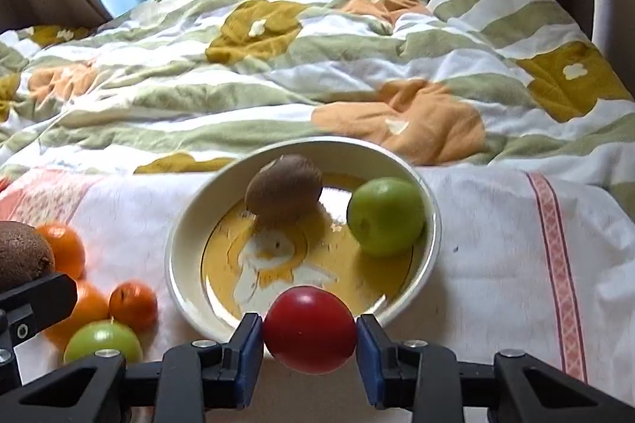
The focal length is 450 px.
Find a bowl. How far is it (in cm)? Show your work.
Position in the image: (204, 233)
Endpoints: (166, 250), (441, 222)
Span in the image = √((441 − 166)² + (250 − 222)²) = 276 px
Actual span ≈ 20.1 cm
Distance = focal length × actual span / span in the image = 450 × 20.1 / 276 = 32.8 cm
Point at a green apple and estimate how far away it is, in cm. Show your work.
Position in the image: (387, 209)
Endpoints: (347, 223), (424, 210)
Span in the image = √((424 − 347)² + (223 − 210)²) = 78 px
Actual span ≈ 5.4 cm
Distance = focal length × actual span / span in the image = 450 × 5.4 / 78 = 31.2 cm
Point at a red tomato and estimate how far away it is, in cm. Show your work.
Position in the image: (307, 327)
Endpoints: (290, 367), (332, 294)
Span in the image = √((332 − 290)² + (367 − 294)²) = 84 px
Actual span ≈ 2.7 cm
Distance = focal length × actual span / span in the image = 450 × 2.7 / 84 = 14.5 cm
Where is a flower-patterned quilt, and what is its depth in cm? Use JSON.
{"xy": [463, 66], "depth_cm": 73.6}
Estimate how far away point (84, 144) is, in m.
0.903
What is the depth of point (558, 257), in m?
0.292
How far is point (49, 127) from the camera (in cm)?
97.0
